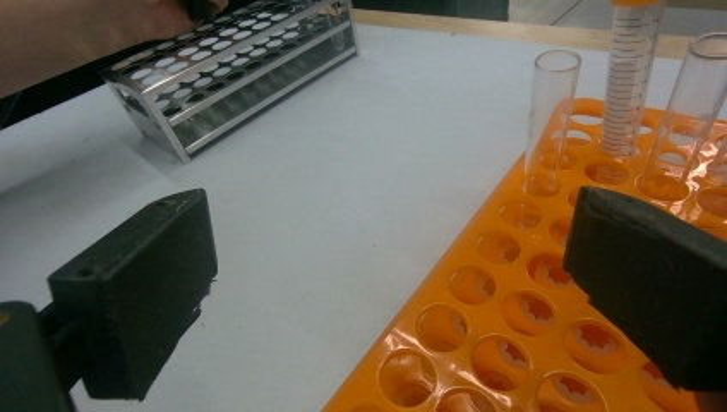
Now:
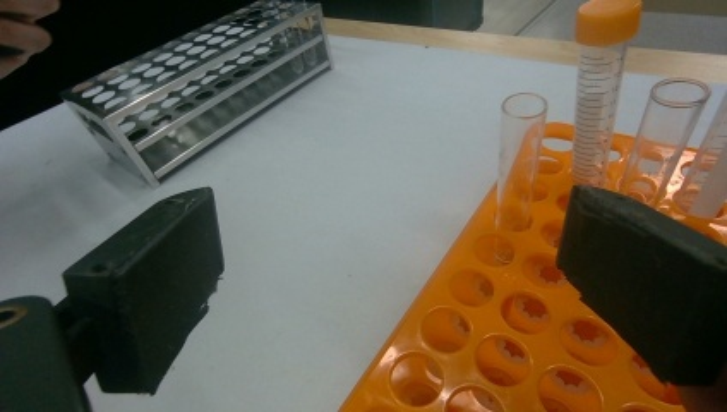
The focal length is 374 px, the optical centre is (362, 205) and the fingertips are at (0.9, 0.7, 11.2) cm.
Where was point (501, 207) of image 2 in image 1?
[529, 175]
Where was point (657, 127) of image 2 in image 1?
[691, 92]
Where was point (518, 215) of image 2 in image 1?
[546, 183]
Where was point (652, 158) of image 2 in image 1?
[683, 131]
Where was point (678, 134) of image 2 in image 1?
[714, 93]
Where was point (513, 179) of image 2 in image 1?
[542, 148]
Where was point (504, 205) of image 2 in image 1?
[532, 173]
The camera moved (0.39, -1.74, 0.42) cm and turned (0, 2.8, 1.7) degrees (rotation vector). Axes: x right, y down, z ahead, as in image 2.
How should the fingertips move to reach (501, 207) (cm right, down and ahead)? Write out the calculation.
Same point in image 1: (529, 175)
Lens distortion: small
Without the rotation = (529, 175) rotated by (0, -2.8, -1.7) degrees = (507, 171)
Shift in y = 171 - 207 = -36 px
Pixels from centre = 171 - 205 = -34 px
Depth = (focal length × move down - pixels from centre × move ahead) / shift = (374 × (-1.74) - (-34) × 0.42) / (-36) = (-650.76 - (-14.28)) / (-36) = -636.48 / (-36) = 17.7 cm
Right of the camera = (x - centre x) × depth / focal length = (501 - 362) × 17.7 / 374 = 6.6 cm
Down from the camera = (y - centre y) × depth / focal length = (207 - 205) × 17.7 / 374 = 0.1 cm
From the fingertips = (right, down, depth) - fingertips = (6.6, 0.1, 17.7) - (0.9, 0.7, 11.2) = (5.7, -0.6, 6.5) cm
Would the fingertips close on that exact spot? no
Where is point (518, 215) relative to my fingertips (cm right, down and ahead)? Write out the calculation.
Same point in image 1: (546, 183)
Lens distortion: small
Without the rotation = (546, 183) rotated by (0, -2.8, -1.7) degrees = (523, 178)
Shift in y = 178 - 215 = -37 px
Pixels from centre = 178 - 205 = -27 px
Depth = (focal length × move down - pixels from centre × move ahead) / shift = (374 × (-1.74) - (-27) × 0.42) / (-37) = (-650.76 - (-11.34)) / (-37) = -639.42 / (-37) = 17.3 cm
Right of the camera = (x - centre x) × depth / focal length = (518 - 362) × 17.3 / 374 = 7.2 cm
Down from the camera = (y - centre y) × depth / focal length = (215 - 205) × 17.3 / 374 = 0.5 cm
From the fingertips = (right, down, depth) - fingertips = (7.2, 0.5, 17.3) - (0.9, 0.7, 11.2) = (6.3, -0.2, 6.1) cm
Would the fingertips close on that exact spot? no
